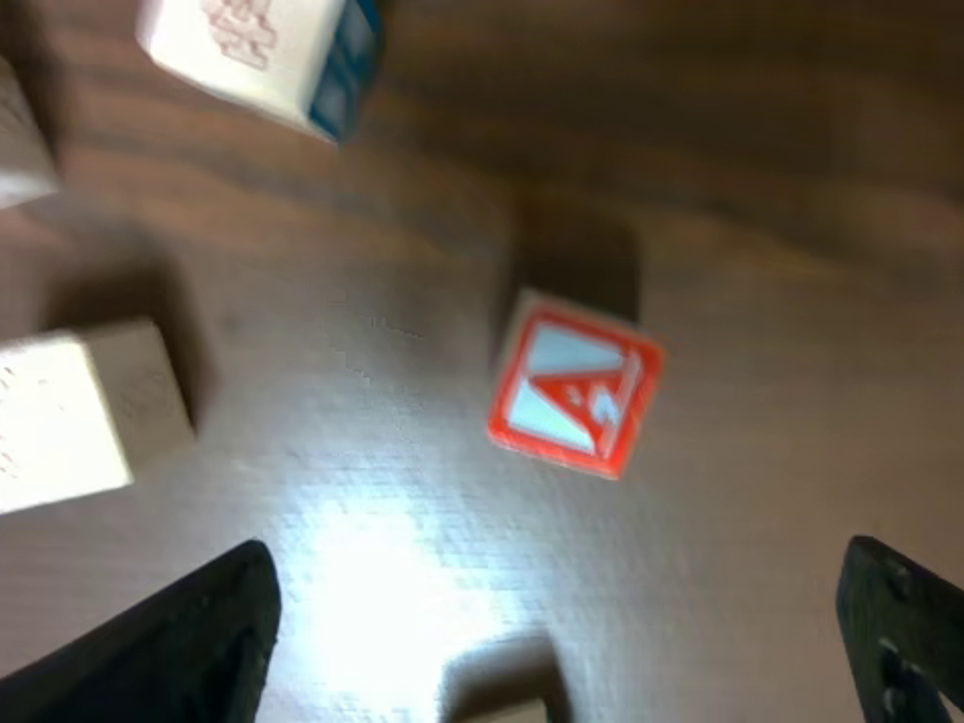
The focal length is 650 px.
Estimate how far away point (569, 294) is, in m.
0.161
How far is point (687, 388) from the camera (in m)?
0.166
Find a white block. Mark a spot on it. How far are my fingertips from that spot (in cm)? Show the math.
Where the fingertips would meet: pixel (545, 598), depth ≈ 9.5 cm
White block: pixel (63, 410), depth ≈ 12.8 cm
Forward = object depth − fingertip depth = 12.8 − 9.5 = 3.3 cm
Right of the fingertips ≈ -9.6 cm
Down from the fingertips ≈ -2.5 cm
Distance = √(forward² + right² + down²) = √(3.3² + (-9.6)² + (-2.5)²) = 10.5 cm
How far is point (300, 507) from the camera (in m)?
0.164
